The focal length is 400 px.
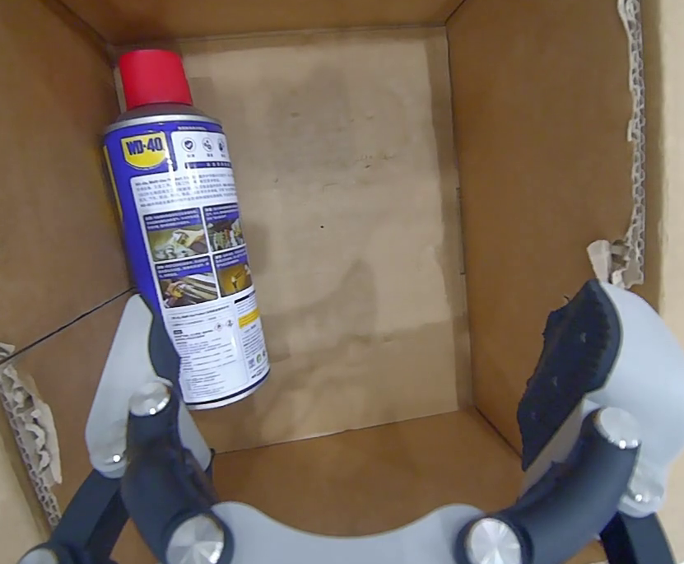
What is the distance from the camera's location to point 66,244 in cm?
16.8

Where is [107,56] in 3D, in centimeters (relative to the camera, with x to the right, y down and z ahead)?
(-14.1, -13.4, 23.2)

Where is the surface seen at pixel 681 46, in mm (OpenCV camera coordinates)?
(118, -82, 121)

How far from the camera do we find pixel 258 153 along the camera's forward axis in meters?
0.260

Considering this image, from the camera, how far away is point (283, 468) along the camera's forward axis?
276mm

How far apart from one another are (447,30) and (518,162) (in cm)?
11.9

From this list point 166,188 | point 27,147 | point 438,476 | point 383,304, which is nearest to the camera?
point 27,147

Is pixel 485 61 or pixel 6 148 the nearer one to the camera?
pixel 6 148

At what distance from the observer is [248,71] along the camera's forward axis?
0.817ft

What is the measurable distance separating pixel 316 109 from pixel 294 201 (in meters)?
0.063

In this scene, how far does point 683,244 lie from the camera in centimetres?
13.5

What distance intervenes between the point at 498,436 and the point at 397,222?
169 millimetres

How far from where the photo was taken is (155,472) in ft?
0.237

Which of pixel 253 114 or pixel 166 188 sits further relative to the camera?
pixel 253 114

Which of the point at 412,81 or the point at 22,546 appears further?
the point at 412,81

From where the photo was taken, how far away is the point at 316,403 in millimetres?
300

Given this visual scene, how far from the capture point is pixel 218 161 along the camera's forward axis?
211 mm

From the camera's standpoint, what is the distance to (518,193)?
210mm

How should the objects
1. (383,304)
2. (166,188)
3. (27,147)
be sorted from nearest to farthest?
(27,147) < (166,188) < (383,304)

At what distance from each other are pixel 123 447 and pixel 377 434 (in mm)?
243

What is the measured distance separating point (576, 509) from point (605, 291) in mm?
48

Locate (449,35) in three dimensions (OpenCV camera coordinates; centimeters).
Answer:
(7.0, -16.5, 25.3)

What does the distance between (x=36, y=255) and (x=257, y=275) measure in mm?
140
